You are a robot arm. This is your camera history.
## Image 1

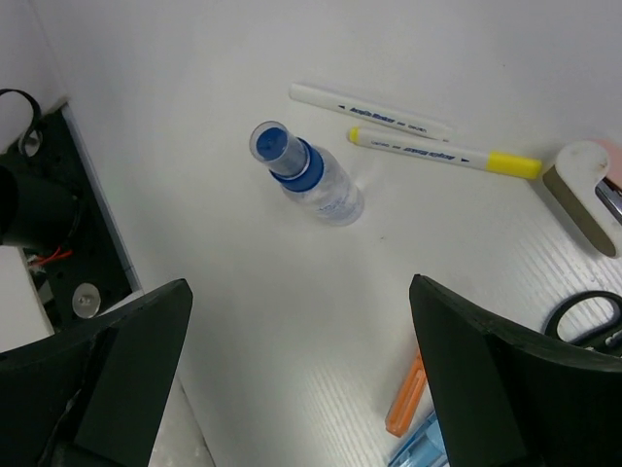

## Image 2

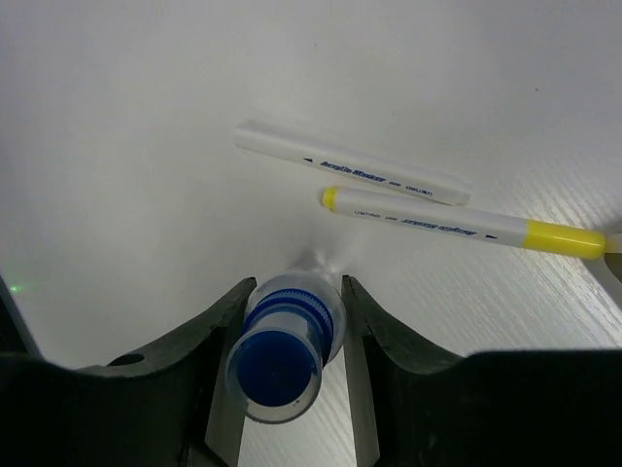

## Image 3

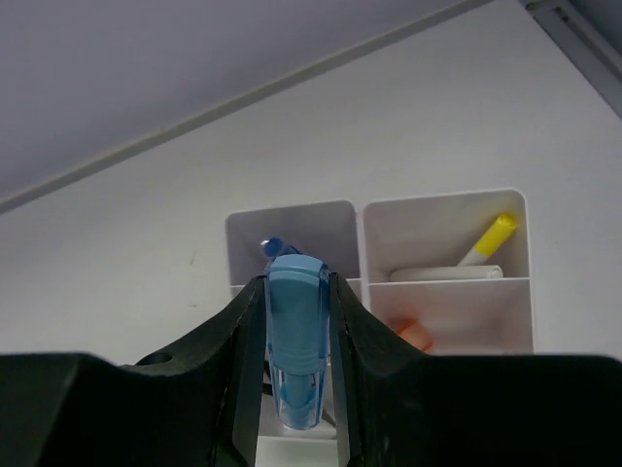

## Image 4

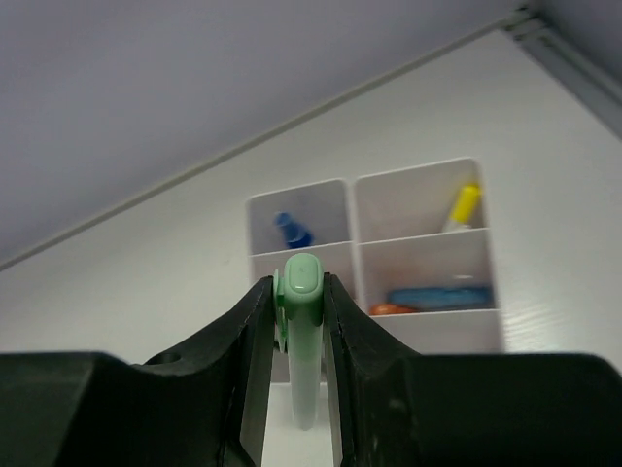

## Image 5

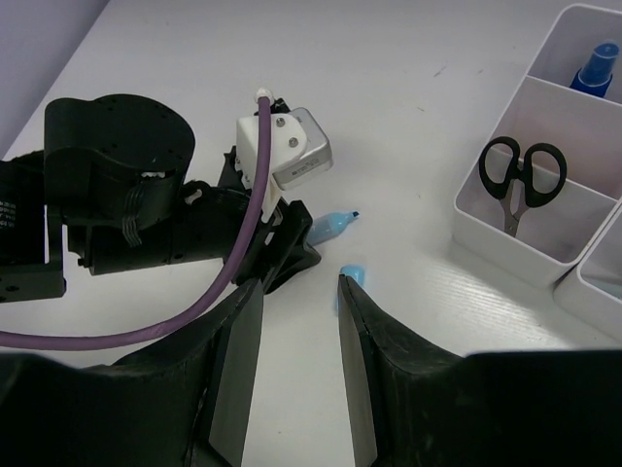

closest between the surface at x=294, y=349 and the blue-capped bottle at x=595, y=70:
blue-capped bottle at x=595, y=70
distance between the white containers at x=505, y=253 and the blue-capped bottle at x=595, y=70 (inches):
5
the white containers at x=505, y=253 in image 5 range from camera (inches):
12
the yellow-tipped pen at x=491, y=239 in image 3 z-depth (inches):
9
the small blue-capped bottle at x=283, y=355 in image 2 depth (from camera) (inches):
4
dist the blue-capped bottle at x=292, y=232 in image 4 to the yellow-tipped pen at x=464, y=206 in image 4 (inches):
5
